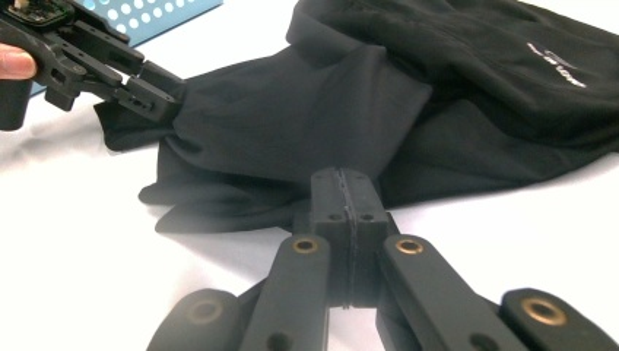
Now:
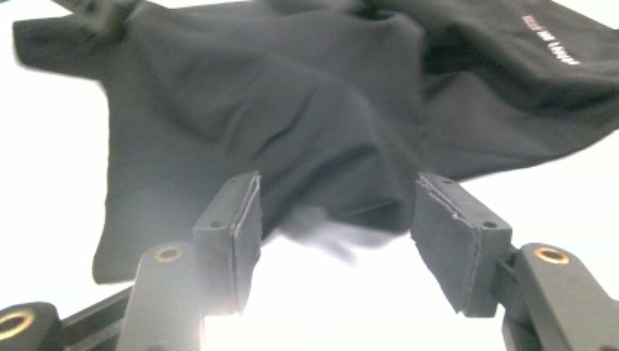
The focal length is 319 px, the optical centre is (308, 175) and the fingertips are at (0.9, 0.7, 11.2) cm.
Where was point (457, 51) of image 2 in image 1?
[457, 84]
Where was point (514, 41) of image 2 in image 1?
[513, 70]
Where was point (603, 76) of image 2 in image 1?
[604, 100]
